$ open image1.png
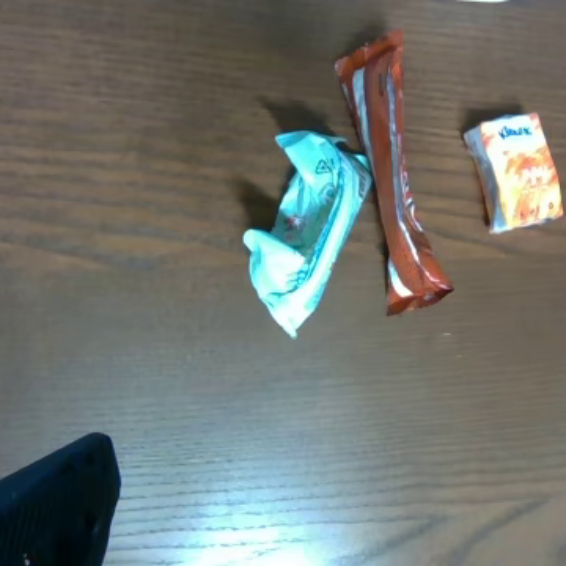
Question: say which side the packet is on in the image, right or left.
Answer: Right.

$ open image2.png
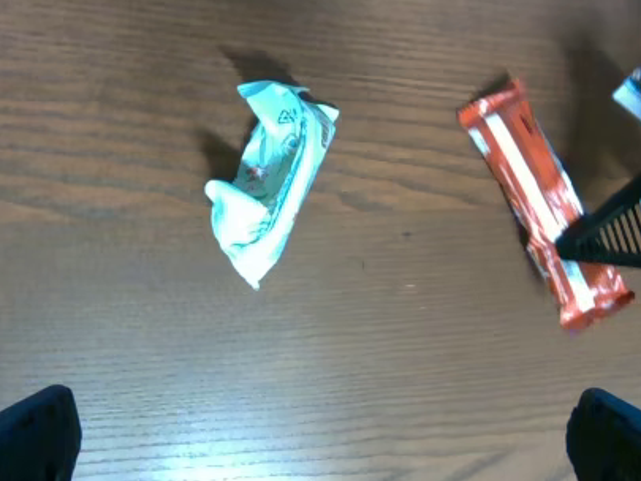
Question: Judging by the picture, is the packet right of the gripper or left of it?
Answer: Right.

